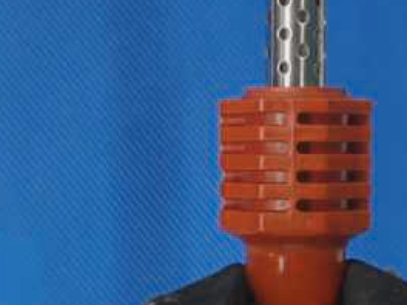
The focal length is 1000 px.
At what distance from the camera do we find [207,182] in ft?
0.762

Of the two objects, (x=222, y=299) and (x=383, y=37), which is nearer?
(x=222, y=299)

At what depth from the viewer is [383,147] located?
9.15 inches

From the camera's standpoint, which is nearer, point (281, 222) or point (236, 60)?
point (281, 222)

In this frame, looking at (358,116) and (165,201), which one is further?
(165,201)

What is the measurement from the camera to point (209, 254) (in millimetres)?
231

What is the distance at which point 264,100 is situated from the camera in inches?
6.16

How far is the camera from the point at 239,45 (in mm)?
234

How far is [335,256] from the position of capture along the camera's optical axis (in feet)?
0.509

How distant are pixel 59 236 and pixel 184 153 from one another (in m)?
0.034

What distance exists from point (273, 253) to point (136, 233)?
0.267 feet

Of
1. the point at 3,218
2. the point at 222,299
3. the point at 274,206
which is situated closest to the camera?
the point at 222,299

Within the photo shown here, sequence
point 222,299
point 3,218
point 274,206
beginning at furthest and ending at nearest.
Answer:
1. point 3,218
2. point 274,206
3. point 222,299

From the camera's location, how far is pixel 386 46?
234 millimetres

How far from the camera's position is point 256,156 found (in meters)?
0.156

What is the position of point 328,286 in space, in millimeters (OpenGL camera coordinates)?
(19, -21, -154)

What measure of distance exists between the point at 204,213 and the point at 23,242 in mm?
41

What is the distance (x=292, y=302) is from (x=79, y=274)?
88 mm

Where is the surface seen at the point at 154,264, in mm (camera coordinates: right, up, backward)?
(-11, -26, -231)

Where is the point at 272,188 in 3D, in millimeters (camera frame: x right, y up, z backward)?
(10, -6, -154)

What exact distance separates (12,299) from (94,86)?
52 millimetres

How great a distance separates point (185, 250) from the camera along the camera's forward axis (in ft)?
0.758

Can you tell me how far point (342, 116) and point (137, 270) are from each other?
90 mm
